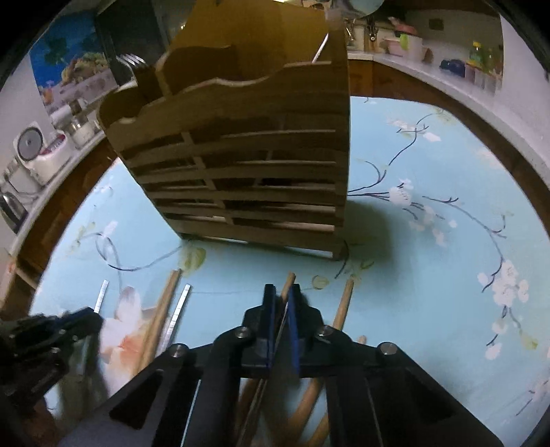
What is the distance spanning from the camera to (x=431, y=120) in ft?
0.805

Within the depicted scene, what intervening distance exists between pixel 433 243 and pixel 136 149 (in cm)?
21.0

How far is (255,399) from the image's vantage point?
0.298 feet

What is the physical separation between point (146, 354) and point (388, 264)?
7.12 inches

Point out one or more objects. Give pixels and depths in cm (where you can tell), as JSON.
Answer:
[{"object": "wooden utensil holder", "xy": [248, 165], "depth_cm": 9.5}, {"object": "fork", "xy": [132, 62]}, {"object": "spoon", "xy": [364, 4]}, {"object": "metal chopstick", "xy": [280, 328], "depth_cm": 11.3}, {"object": "rice cooker", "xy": [34, 151]}]

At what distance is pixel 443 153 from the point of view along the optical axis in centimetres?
18.9

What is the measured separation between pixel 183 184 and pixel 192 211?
0.023 m

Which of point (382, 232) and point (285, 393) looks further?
point (382, 232)

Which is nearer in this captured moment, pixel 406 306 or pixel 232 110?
pixel 232 110

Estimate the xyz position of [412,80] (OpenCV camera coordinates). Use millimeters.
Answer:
(437, -512, 450)

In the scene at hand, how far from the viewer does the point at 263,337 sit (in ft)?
0.244

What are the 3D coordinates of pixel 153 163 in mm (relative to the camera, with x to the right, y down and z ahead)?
(-77, -44, 108)

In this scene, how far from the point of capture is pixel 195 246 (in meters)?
0.166

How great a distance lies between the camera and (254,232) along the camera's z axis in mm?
138

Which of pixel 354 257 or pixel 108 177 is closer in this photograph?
pixel 354 257

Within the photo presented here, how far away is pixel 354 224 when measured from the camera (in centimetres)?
15.1

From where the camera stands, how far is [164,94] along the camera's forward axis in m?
0.068

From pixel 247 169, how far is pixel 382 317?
0.110 meters
